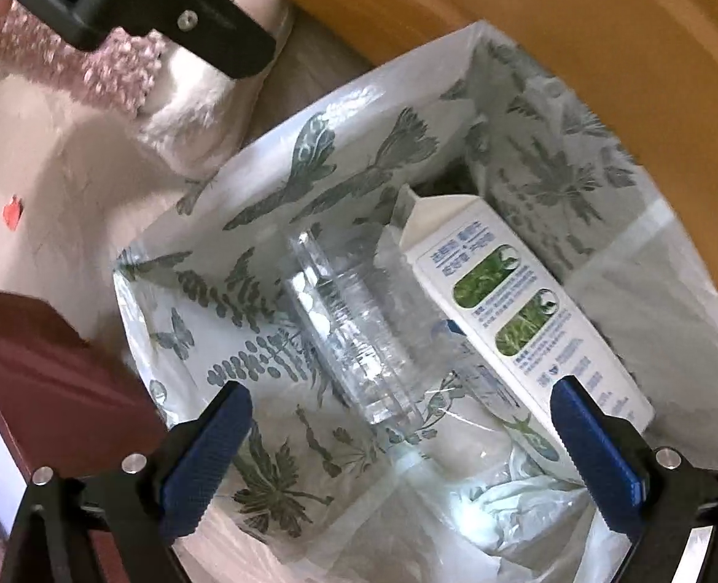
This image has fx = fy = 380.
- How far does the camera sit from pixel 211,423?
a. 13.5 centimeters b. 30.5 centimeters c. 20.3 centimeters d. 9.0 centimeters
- d. 9.0 centimeters
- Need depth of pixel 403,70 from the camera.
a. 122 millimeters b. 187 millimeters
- a. 122 millimeters
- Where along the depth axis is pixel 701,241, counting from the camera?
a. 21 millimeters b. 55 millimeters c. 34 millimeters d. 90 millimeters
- d. 90 millimeters
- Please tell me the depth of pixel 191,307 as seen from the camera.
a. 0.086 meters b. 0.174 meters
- b. 0.174 meters
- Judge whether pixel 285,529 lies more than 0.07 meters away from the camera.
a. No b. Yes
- b. Yes
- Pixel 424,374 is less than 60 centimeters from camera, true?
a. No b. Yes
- b. Yes
